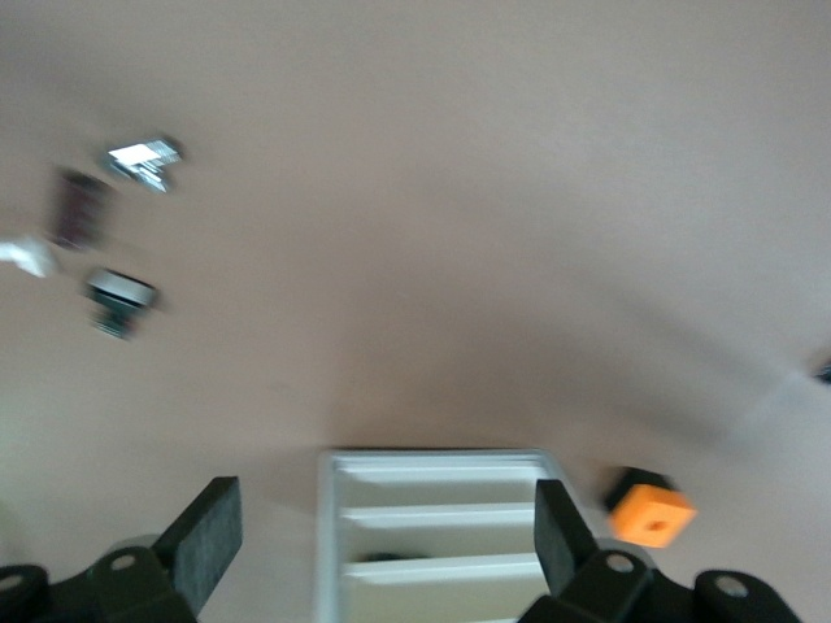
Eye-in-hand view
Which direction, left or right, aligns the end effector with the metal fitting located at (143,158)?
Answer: In the photo, the metal fitting located at (143,158) is found to the left of the gripper.
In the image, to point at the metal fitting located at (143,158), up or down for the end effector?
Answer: Per the wrist feed, pointing the jaws at the metal fitting located at (143,158) needs a move up.
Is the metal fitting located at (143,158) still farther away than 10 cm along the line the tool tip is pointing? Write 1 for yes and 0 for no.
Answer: 1
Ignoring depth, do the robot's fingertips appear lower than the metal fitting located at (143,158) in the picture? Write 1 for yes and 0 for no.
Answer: 1.
